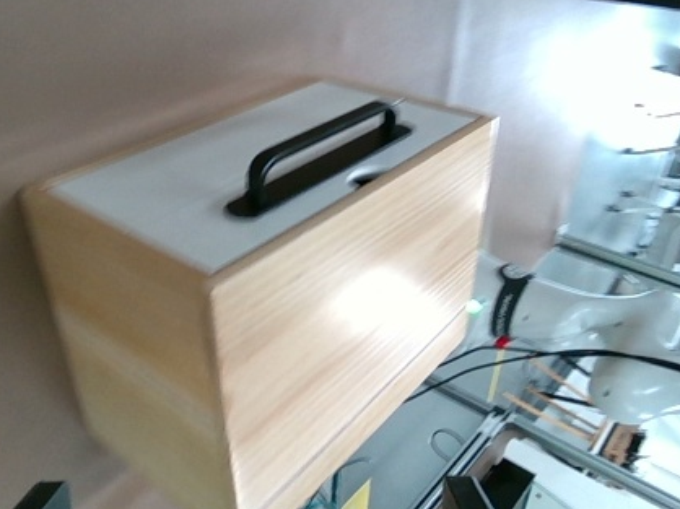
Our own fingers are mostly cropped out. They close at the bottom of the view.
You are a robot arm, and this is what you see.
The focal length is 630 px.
[INFO] Image-frame vertical shift to point the gripper at the handle: Up.
[INFO] the handle horizontal side vs hand: Right.
[INFO] the drawer at (x=241, y=347) lateral offset from the fingertips: 2.5 cm left.
[INFO] axial distance tip to the drawer at (x=241, y=347): 21.5 cm.
[INFO] the handle forward offset from the fingertips along the gripper's pointing direction: 33.9 cm.
